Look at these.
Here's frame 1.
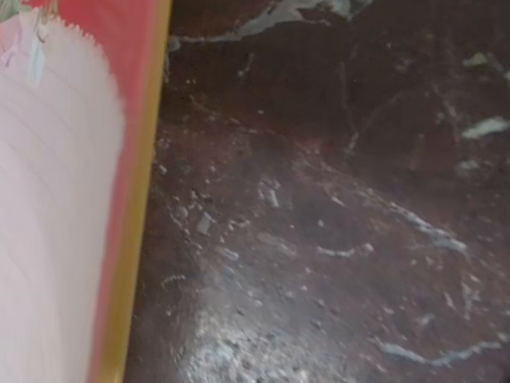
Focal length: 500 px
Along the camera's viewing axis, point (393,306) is 0.184 m out.
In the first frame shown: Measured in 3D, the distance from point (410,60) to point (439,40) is 0.008 m.
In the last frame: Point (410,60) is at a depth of 0.169 m.
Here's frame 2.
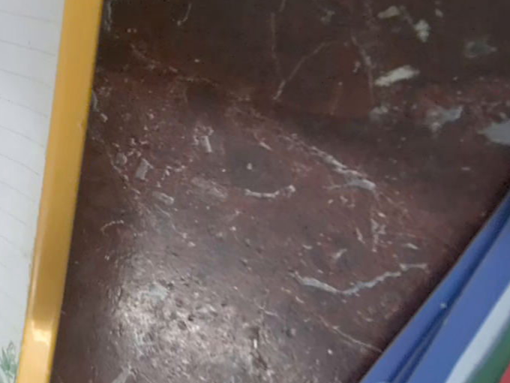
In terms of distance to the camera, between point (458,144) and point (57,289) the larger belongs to point (458,144).
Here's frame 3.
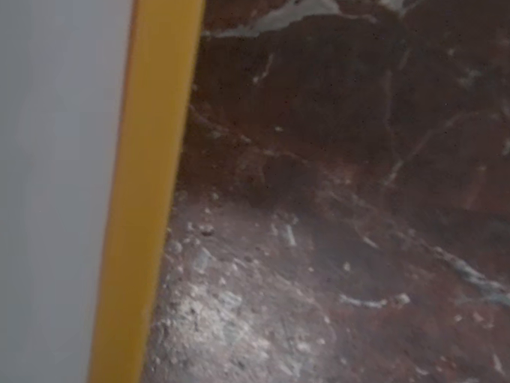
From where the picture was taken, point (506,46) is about 0.135 m away.
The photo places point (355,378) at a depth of 0.158 m.
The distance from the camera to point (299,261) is 0.148 m.
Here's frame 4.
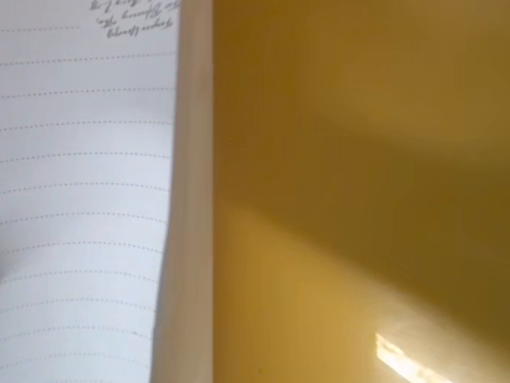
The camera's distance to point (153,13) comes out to 0.138 m.
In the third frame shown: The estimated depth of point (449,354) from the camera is 0.156 m.
